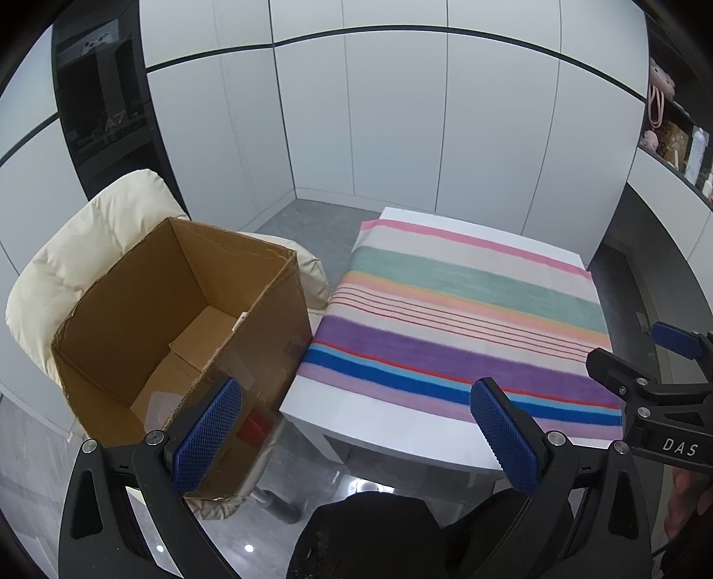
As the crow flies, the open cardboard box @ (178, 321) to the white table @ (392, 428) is 16.8 in.
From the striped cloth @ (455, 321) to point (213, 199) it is 46.7 in.
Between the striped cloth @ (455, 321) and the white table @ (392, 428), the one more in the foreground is the white table.
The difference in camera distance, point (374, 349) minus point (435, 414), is 2.9 in.
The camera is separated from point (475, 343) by 15.5 in.
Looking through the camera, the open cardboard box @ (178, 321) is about 17.7 in away.
